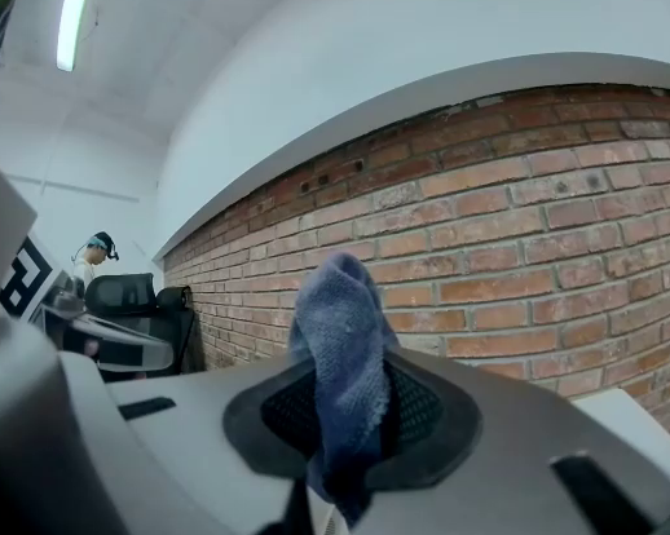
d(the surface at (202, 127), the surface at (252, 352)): 132.9 cm
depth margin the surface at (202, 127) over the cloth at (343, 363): 86.4 cm
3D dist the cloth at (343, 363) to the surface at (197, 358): 162.8 cm
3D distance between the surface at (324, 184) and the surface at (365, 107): 25.4 cm
